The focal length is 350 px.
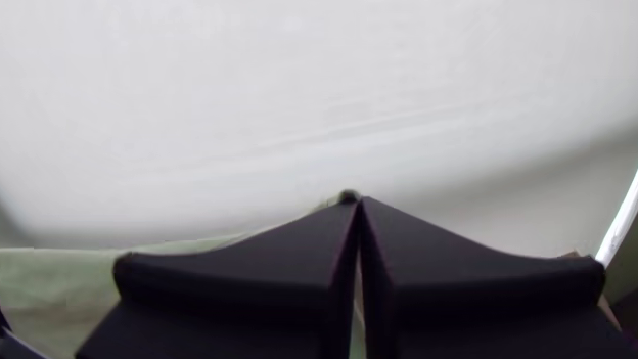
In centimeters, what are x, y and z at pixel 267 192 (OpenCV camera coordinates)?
(-6.8, 1.9, 46.2)

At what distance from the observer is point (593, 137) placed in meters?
0.430

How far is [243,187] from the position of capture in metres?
0.456

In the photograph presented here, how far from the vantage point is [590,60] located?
0.347 meters

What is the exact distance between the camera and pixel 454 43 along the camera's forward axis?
0.337 metres

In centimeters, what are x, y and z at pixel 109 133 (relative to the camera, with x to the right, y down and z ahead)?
(-27.6, -4.7, 40.0)

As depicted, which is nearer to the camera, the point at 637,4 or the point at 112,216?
the point at 637,4

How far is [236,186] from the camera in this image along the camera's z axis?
0.455 m

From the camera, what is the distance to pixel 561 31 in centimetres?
32.2

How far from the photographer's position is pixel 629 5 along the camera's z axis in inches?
11.40

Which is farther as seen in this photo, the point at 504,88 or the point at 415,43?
the point at 504,88

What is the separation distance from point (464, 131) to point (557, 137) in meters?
0.165

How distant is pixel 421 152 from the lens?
0.428 m

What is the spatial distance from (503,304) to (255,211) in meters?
0.460

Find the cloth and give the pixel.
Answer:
(35, 290)

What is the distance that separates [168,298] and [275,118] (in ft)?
1.183

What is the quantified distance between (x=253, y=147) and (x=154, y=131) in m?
0.127

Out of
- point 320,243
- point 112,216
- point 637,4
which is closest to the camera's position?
point 320,243
